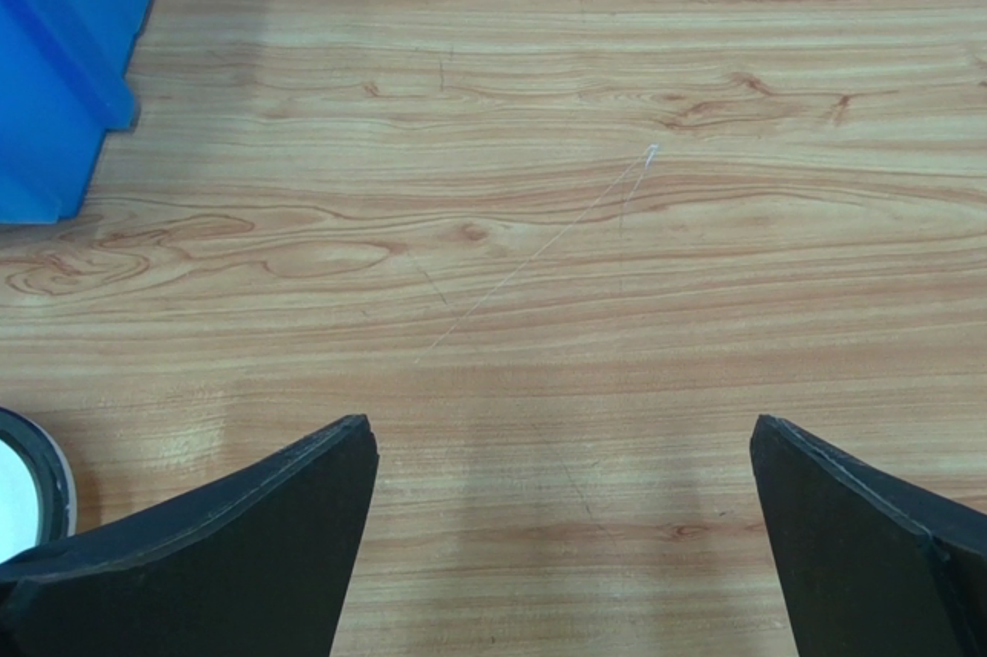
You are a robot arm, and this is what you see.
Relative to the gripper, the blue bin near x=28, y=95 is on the left.
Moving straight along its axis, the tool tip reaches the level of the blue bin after eleven centimetres.
